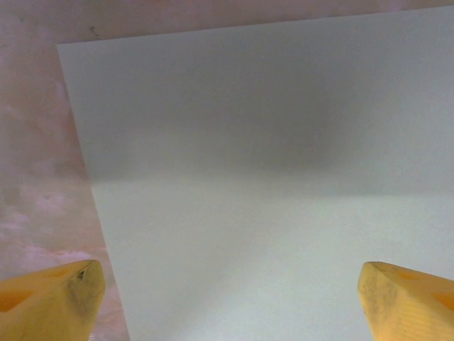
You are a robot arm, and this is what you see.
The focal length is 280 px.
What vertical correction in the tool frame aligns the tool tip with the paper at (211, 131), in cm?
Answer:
3.0cm up.
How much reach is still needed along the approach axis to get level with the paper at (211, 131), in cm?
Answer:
4.0cm.
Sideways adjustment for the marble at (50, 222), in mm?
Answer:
90mm left.
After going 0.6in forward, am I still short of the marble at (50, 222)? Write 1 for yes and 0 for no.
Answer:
1
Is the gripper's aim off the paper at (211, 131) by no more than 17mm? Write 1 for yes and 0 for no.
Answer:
0
